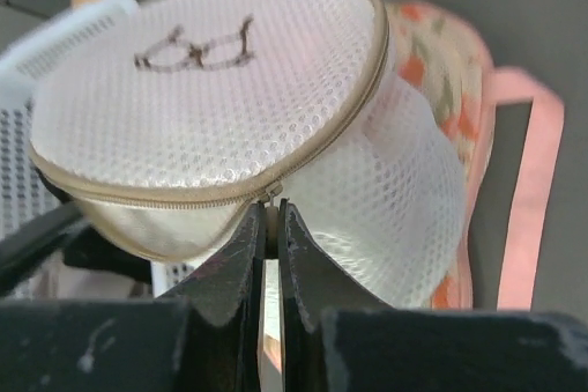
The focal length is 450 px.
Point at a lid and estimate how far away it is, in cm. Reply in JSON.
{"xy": [206, 98], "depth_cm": 17.7}
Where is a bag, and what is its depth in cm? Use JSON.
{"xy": [248, 88], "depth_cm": 17.6}
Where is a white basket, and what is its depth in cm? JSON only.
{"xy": [15, 197], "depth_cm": 49.7}
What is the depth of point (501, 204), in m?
0.310
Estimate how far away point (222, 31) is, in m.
0.209
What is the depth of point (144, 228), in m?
0.163
